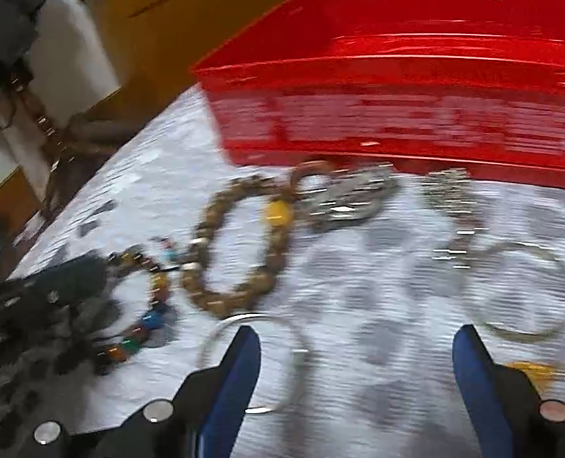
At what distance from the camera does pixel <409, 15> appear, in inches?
13 inches
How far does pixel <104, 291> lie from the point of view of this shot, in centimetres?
21 centimetres
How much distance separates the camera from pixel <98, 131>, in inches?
59 inches
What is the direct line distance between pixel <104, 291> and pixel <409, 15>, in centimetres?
35 centimetres
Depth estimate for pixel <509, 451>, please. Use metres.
0.06 metres
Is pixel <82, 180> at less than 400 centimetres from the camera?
Yes
